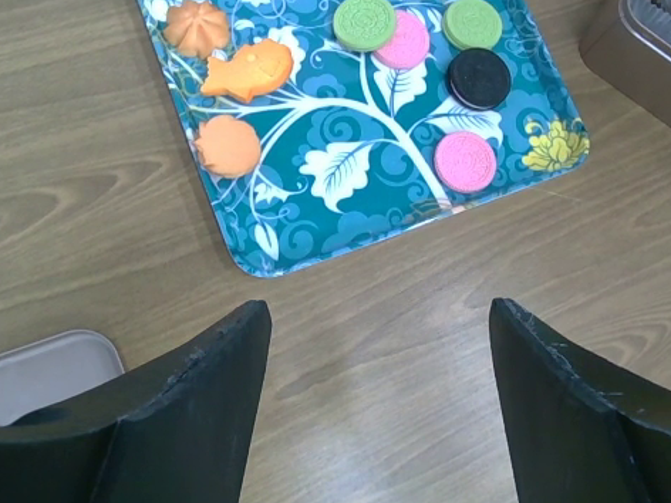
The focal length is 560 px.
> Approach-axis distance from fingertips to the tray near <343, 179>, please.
approximately 18.6 centimetres
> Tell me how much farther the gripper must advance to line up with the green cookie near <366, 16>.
approximately 28.6 centimetres
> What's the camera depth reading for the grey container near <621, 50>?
approximately 40.4 centimetres
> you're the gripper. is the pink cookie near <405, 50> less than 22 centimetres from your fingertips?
no
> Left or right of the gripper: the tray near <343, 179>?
left
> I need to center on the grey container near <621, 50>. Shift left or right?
right
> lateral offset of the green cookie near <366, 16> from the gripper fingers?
left: 1.0 centimetres
